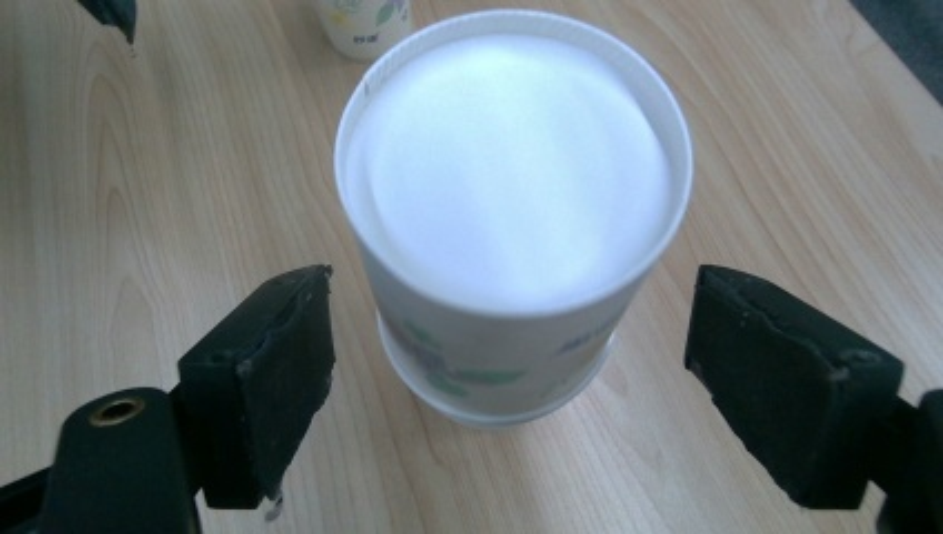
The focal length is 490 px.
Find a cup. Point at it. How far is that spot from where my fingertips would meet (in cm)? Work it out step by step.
Where the fingertips would meet: pixel (508, 294), depth ≈ 11.2 cm
Cup: pixel (368, 25), depth ≈ 27.6 cm
Ahead = object depth - fingertip depth = 27.6 - 11.2 = 16.4 cm
Right of the fingertips ≈ -6.7 cm
Down from the fingertips ≈ -14.4 cm
Straight-line distance = √(ahead² + right² + down²) = √(16.4² + (-6.7)² + (-14.4)²) = 22.8 cm
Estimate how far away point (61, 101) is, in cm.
30.2
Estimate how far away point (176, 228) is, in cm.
26.9
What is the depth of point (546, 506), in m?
0.217
